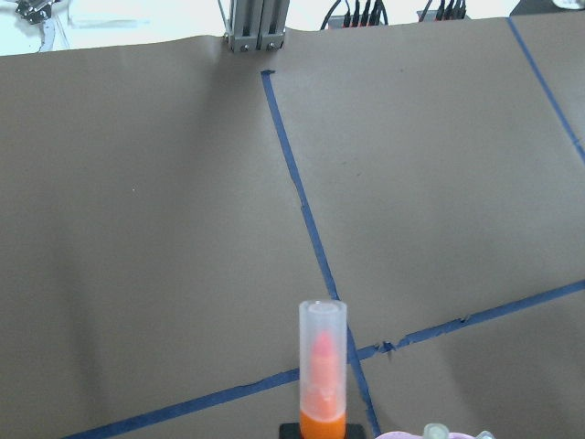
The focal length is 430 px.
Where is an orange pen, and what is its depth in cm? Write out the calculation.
Pixel: (322, 317)
Edges: (300, 369), (345, 369)
Size in pixels = 345 − 300 = 45 px
Real size ≈ 1.5 cm
Distance from the camera = focal length × real size ÷ size in pixels = 430 × 1.5 ÷ 45 = 14.3 cm
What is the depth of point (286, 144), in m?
0.49
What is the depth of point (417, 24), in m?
0.61
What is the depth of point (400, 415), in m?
0.40
